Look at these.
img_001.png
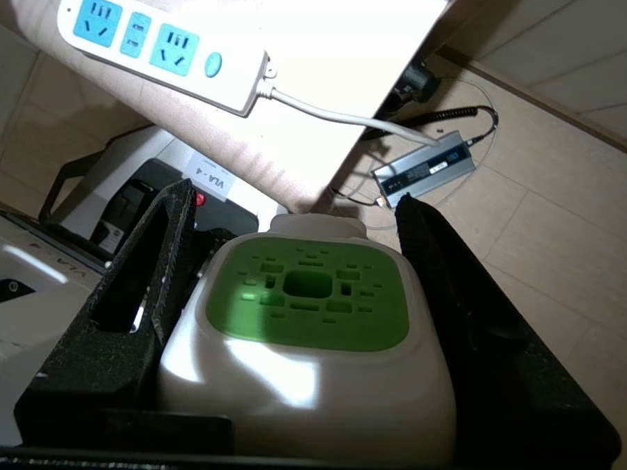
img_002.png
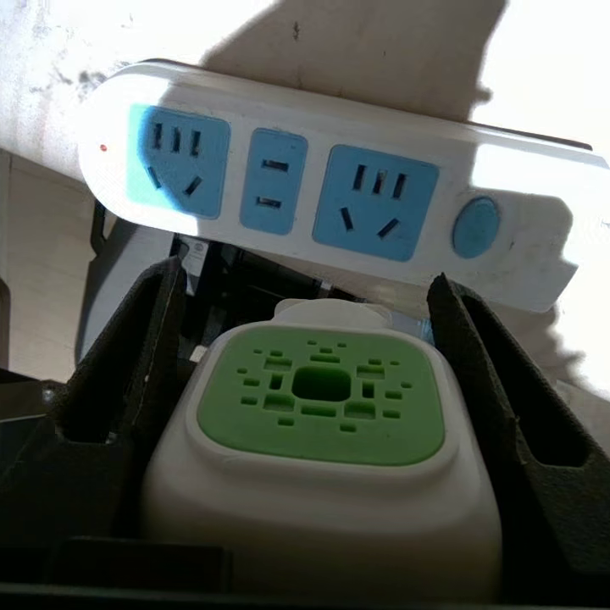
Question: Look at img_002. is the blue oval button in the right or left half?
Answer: Right.

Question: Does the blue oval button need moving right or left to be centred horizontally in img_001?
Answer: Right.

